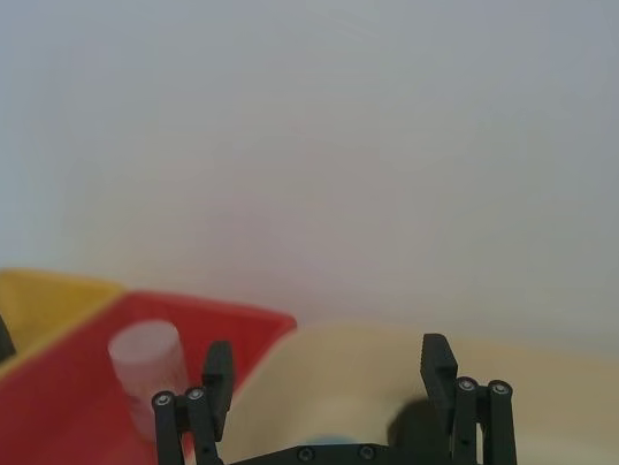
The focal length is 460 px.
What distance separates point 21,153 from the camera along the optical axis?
522mm

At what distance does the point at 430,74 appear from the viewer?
0.33 metres

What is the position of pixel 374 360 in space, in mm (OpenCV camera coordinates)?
(50, 100, 350)

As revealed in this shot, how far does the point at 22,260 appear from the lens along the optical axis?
1.952ft

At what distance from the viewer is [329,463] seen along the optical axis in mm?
107

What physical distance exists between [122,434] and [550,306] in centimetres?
35.5

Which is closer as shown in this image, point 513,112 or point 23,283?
point 513,112

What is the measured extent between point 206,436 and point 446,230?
28.6 cm

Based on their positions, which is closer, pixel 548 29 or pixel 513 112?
pixel 548 29

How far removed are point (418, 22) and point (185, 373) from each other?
0.31 metres

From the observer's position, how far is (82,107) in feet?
1.52

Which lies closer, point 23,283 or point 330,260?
point 330,260

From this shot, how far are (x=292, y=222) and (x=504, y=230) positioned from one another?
180 millimetres

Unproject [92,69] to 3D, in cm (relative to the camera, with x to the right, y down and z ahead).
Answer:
(-21.2, -15.9, 44.4)

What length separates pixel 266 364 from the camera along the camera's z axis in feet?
1.01

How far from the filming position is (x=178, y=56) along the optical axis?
15.92 inches

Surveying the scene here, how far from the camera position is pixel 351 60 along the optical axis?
0.35m

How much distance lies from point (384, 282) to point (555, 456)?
0.18m

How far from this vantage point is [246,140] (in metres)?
0.41

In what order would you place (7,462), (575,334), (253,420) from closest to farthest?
(253,420) → (7,462) → (575,334)

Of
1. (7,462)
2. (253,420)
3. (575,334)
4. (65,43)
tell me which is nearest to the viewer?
(253,420)

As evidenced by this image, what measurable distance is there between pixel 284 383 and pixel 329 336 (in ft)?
0.16

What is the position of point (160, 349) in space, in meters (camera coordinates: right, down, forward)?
(-0.106, 0.083, 0.319)
